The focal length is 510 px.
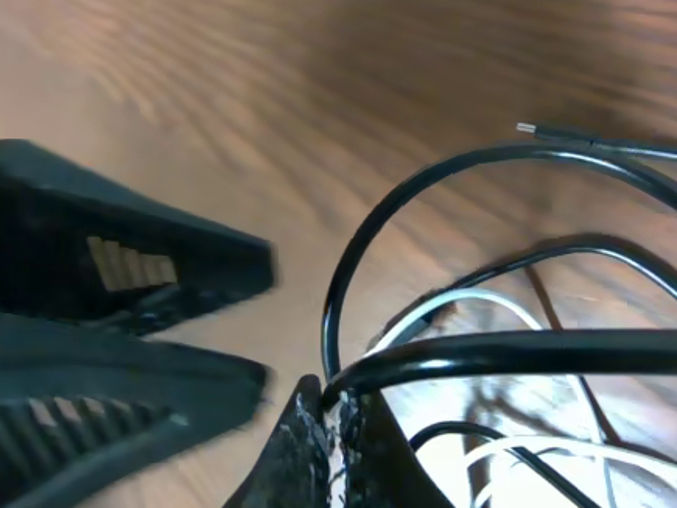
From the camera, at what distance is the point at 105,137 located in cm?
38.9

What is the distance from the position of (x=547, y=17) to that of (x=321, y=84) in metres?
0.106

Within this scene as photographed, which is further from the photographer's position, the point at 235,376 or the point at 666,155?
the point at 666,155

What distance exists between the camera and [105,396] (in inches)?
3.38

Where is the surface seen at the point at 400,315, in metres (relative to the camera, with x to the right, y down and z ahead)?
(0.026, 0.025, 0.211)

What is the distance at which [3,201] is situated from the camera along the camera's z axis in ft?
0.390

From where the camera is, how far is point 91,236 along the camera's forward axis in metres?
0.125

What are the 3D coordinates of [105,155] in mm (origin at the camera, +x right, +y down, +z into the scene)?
(-183, -78, 388)

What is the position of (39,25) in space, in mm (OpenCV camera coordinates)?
(-301, -229, 490)

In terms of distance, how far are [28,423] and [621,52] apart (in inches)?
7.33

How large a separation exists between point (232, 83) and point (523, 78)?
17.0 centimetres

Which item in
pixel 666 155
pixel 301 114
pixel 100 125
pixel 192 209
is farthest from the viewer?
pixel 100 125

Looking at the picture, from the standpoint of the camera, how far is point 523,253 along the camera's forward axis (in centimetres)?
17.9

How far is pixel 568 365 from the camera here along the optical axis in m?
0.077

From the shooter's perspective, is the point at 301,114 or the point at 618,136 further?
the point at 301,114

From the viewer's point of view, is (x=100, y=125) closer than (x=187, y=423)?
No

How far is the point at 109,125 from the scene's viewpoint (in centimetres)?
38.4

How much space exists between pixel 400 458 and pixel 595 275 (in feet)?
0.412

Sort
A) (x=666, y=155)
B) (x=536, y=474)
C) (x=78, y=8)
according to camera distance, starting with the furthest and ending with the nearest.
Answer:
(x=78, y=8) > (x=536, y=474) > (x=666, y=155)

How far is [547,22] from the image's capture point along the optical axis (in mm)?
175

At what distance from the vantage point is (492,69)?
0.616 feet

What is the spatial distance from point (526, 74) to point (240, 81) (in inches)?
6.45

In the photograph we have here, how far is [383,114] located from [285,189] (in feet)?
0.218
